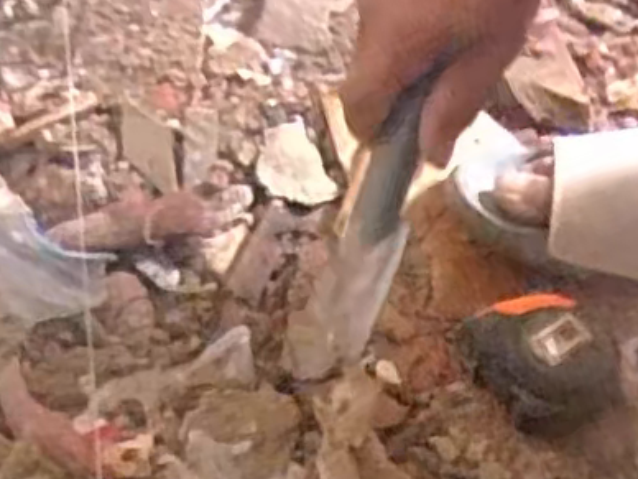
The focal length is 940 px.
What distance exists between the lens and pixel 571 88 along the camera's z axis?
66.0 centimetres

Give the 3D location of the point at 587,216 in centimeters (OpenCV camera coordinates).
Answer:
(15.2, -1.4, 53.4)

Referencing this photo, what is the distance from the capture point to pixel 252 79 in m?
0.654

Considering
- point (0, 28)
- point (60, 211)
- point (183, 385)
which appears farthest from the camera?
point (0, 28)

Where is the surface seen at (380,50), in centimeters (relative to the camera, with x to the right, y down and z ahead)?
(2.5, -7.8, 38.3)

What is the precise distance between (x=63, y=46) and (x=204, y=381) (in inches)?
13.25

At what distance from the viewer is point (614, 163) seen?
55.3cm

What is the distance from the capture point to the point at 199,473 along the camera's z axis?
0.446m

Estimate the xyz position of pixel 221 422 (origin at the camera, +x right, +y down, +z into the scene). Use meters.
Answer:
(-0.048, 0.089, 0.466)

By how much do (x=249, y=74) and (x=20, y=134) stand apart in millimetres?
166

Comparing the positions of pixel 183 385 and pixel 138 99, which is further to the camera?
pixel 138 99

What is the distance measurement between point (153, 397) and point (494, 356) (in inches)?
6.99

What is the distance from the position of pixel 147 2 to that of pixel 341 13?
0.507 ft

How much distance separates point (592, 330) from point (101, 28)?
427mm

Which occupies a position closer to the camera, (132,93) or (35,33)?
(132,93)

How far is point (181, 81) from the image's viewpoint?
0.666 m

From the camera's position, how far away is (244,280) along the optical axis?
563mm

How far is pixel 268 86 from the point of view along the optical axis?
2.158 feet

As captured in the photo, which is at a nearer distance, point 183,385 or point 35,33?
point 183,385

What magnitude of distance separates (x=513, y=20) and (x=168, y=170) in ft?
0.978

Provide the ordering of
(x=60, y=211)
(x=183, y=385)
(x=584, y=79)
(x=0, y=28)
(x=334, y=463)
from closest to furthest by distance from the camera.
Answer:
(x=334, y=463) → (x=183, y=385) → (x=60, y=211) → (x=584, y=79) → (x=0, y=28)

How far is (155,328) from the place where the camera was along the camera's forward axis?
56.0 centimetres

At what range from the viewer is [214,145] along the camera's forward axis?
2.007ft
